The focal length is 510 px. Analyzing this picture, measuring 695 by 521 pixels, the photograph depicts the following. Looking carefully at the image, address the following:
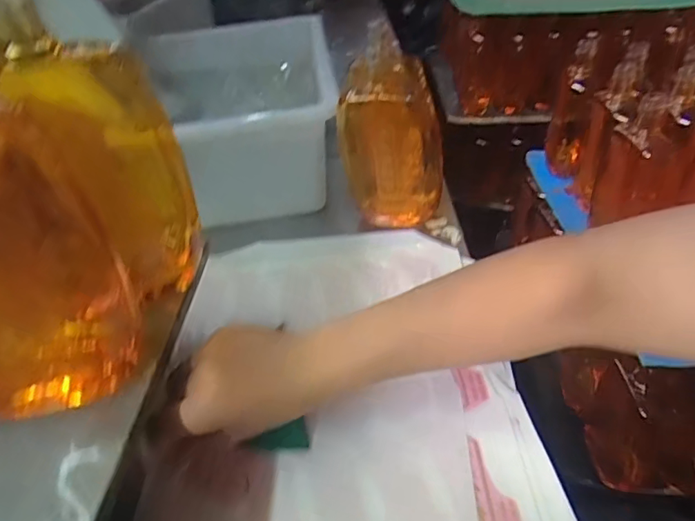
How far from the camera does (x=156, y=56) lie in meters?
1.222

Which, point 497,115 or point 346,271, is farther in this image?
point 497,115

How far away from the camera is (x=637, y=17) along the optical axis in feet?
2.914

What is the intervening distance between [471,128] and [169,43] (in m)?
0.696

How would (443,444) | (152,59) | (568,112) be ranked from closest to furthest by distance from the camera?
1. (443,444)
2. (568,112)
3. (152,59)

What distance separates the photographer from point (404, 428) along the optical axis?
384 millimetres

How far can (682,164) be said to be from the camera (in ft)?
1.888

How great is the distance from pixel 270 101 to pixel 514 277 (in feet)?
3.579

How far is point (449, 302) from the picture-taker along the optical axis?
329 mm

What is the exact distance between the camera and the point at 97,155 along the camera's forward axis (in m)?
0.322

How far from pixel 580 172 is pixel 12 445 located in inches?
32.14

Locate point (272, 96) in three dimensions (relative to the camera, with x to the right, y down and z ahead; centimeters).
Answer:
(-18.0, -39.3, 126.5)

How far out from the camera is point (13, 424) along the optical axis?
28.5cm

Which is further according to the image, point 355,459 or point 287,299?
point 287,299

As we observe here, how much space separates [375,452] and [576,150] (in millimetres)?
639

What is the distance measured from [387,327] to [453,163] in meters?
0.933

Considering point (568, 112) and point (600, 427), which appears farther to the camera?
point (568, 112)

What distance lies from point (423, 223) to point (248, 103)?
90.3 cm

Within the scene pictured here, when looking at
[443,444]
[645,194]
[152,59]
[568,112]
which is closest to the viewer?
[443,444]

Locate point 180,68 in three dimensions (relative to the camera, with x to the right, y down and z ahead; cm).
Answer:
(-39.2, -45.1, 125.4)

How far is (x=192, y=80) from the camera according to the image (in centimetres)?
128.1

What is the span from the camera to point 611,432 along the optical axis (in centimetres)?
61.2

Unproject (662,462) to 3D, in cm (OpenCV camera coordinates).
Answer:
(37.8, 24.2, 58.1)
